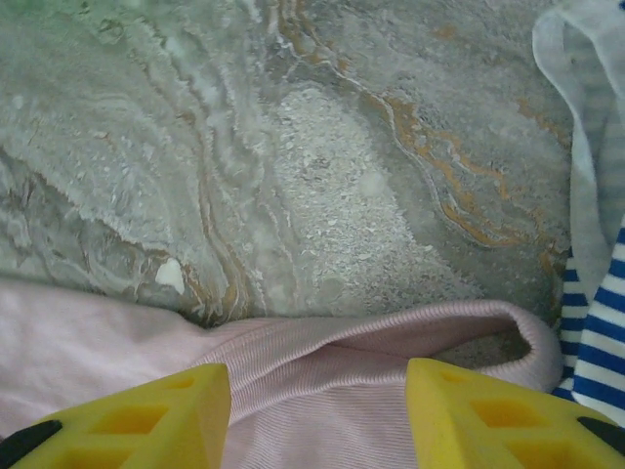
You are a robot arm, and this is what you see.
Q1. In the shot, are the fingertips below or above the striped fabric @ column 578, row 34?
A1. below

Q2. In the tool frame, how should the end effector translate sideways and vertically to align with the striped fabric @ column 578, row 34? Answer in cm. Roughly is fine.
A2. right: 11 centimetres, up: 8 centimetres

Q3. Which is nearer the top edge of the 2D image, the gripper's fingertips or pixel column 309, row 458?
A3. the gripper's fingertips

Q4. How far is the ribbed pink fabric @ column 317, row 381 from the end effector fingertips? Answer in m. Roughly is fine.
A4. roughly 0.08 metres

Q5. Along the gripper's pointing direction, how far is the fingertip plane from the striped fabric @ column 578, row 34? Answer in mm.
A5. roughly 101 millimetres

